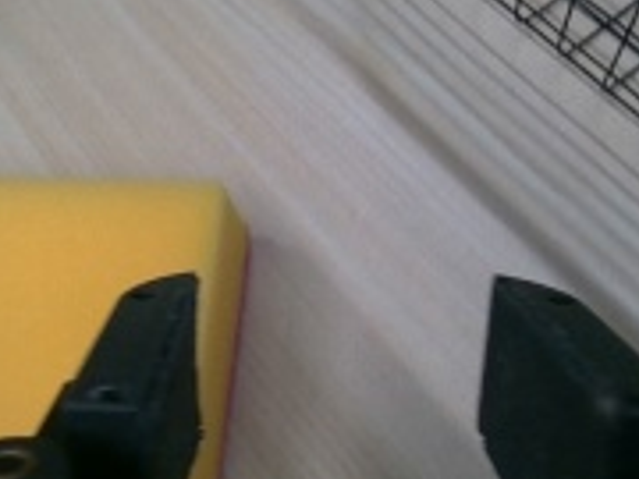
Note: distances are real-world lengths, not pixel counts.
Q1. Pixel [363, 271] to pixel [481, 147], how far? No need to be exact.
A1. approx. 4 cm

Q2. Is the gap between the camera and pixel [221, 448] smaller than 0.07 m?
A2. no

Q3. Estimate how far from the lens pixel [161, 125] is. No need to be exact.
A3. approx. 18 cm

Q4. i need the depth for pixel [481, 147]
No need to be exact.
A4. approx. 17 cm

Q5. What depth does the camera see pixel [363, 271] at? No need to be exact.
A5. approx. 16 cm

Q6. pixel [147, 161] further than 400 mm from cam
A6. no

